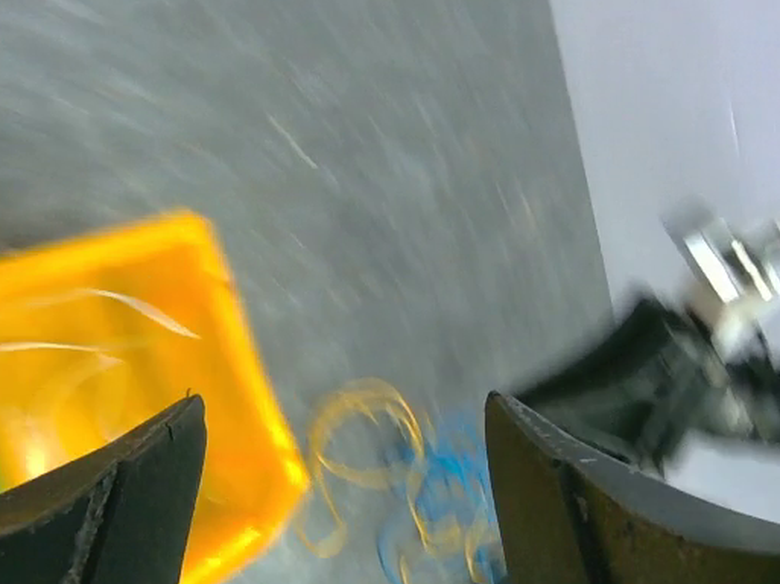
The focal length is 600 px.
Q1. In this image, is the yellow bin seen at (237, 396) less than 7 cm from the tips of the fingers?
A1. no

